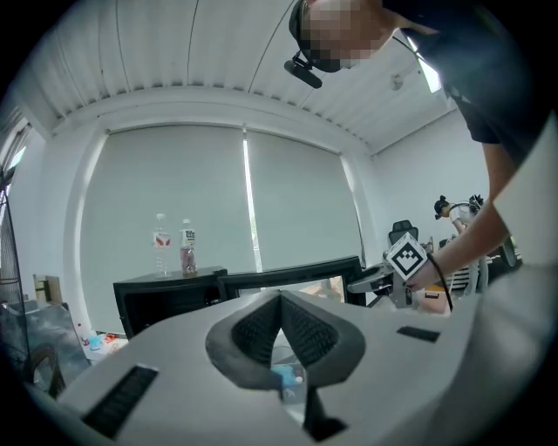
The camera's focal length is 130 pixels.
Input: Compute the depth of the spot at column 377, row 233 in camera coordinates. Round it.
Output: Maybe 72 inches.
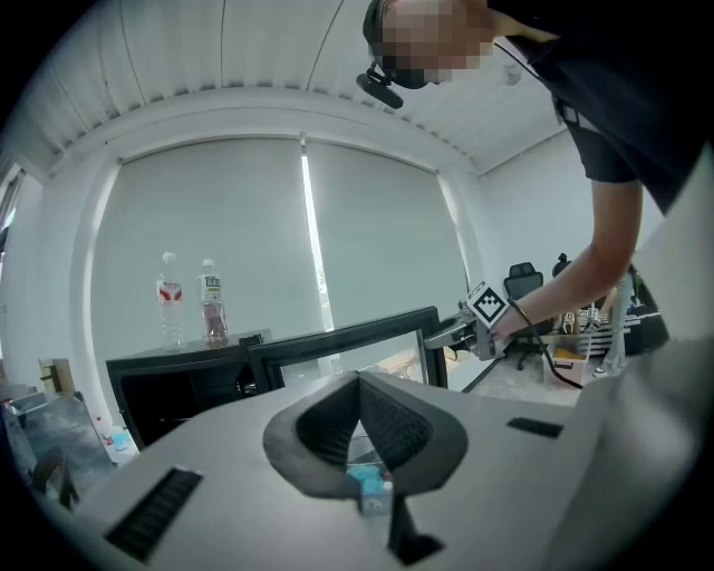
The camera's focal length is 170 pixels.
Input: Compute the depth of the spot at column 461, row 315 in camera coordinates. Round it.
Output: Maybe 14 inches.
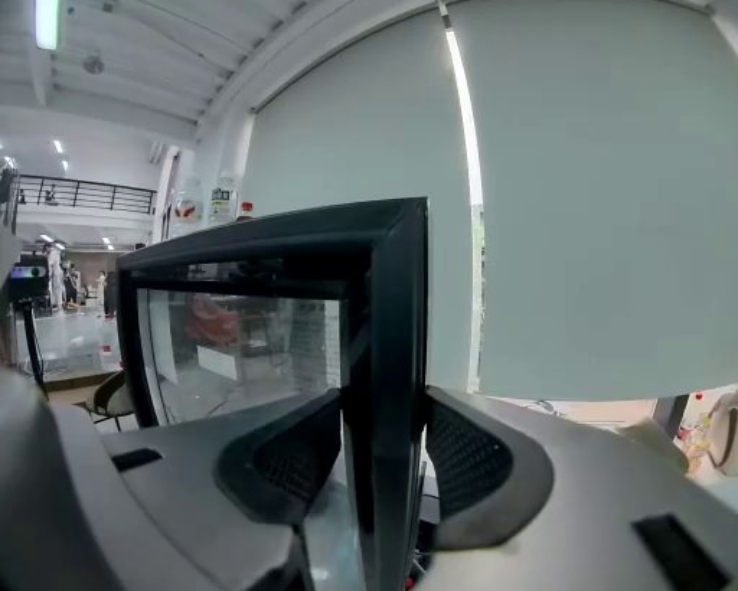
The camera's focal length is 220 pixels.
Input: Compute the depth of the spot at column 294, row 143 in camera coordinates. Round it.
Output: Maybe 48 inches.
